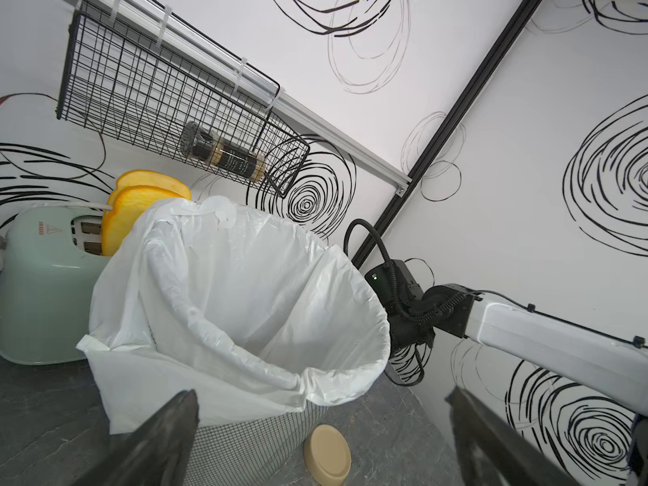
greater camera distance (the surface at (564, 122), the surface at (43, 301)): The surface at (564, 122).
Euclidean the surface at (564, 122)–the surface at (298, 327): 74 centimetres.
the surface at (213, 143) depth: 34 centimetres.
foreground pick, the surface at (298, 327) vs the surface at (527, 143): The surface at (298, 327).
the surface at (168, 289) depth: 18 centimetres.
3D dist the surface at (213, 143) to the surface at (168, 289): 22 centimetres.
